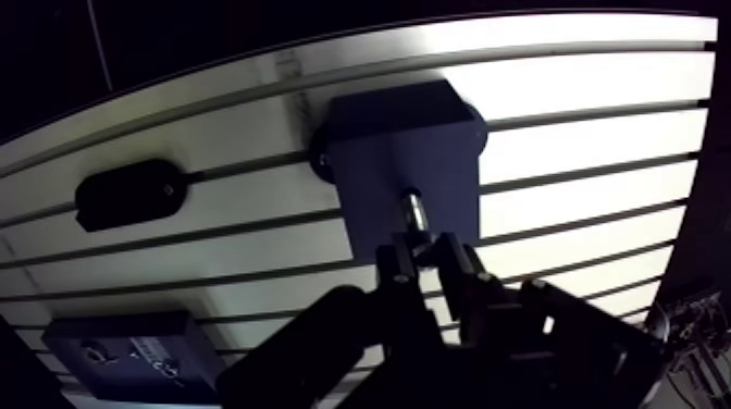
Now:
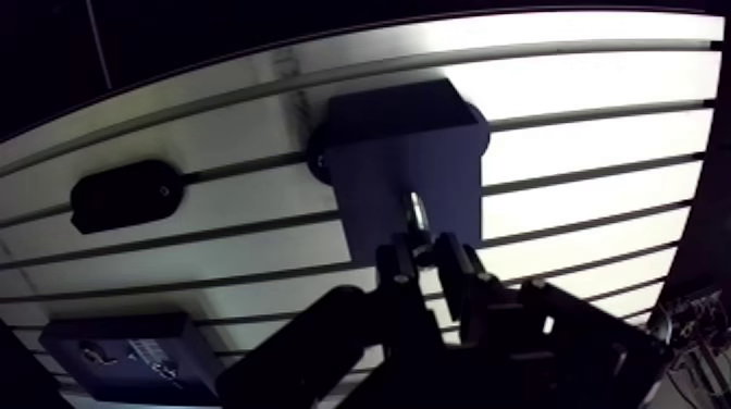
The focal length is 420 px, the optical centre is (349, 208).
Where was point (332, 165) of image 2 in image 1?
[334, 164]
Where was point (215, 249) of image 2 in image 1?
[218, 247]
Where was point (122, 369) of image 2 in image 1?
[124, 367]
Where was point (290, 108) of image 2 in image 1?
[293, 108]
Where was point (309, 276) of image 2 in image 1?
[311, 274]
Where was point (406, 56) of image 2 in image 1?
[404, 58]
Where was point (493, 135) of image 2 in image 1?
[490, 135]
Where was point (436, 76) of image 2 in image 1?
[435, 77]
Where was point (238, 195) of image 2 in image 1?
[241, 194]
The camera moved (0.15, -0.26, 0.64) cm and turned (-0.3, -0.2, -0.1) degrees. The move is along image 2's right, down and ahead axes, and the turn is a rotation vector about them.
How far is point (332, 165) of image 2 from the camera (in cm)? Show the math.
Match in image 1: (334, 164)
Lens distortion: small
Corrected for the turn = (334, 164) rotated by (0.3, 0.2, 0.1) degrees = (336, 162)
Disparity in x = 336 − 332 = 4 px, too small to triangulate
Depth ≈ 19.8 cm
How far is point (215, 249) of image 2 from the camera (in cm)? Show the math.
Match in image 1: (218, 247)
Lens distortion: small
Corrected for the turn = (218, 247) rotated by (0.3, 0.2, 0.1) degrees = (220, 245)
Disparity in x = 220 − 215 = 5 px, too small to triangulate
Depth ≈ 32.0 cm
